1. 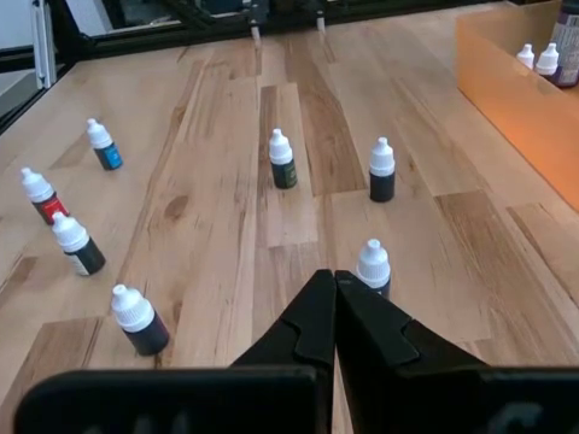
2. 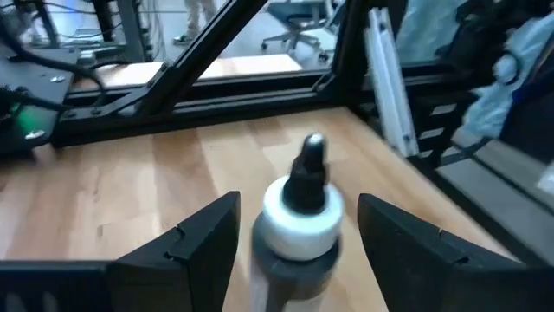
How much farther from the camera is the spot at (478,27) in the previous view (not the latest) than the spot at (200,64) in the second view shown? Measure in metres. 0.114 meters.
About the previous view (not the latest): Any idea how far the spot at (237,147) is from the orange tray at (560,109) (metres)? About 0.259 meters.
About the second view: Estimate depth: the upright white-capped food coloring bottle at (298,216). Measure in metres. About 0.081 meters.
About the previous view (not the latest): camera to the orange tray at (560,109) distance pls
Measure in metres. About 0.248 meters.
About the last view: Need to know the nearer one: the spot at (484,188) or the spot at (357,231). The spot at (357,231).
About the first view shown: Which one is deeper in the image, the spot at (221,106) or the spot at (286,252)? The spot at (221,106).
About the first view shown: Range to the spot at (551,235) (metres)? About 0.244 meters.
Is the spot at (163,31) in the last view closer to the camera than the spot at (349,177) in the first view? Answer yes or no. No.
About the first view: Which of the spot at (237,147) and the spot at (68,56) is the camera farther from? The spot at (68,56).
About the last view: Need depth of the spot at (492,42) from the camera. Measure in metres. About 0.407 meters.
